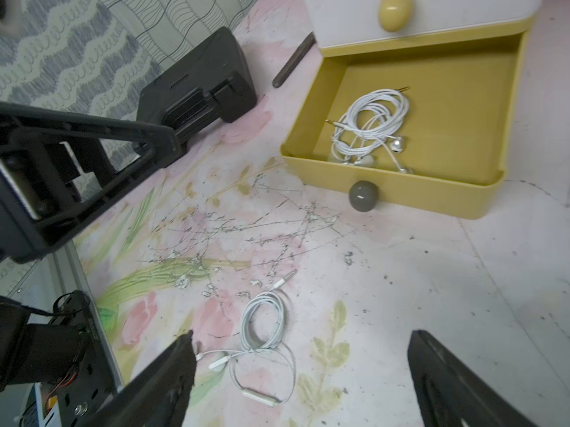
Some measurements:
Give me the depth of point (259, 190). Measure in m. 0.338 meters
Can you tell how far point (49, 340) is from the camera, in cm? 33.5 centimeters
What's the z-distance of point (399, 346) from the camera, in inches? 7.6 inches
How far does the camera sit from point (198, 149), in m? 0.452 meters
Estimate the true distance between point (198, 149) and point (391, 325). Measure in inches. 16.0 inches
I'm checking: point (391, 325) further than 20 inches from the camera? nope
